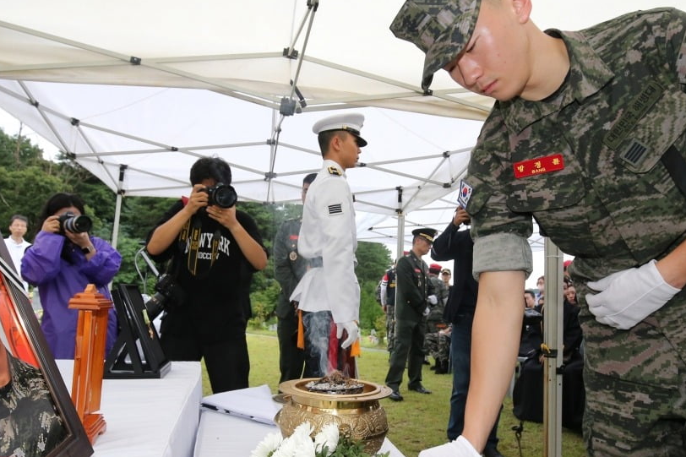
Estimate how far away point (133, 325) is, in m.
2.07
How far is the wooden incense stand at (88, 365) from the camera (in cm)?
120.1
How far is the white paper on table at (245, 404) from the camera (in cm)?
219.5
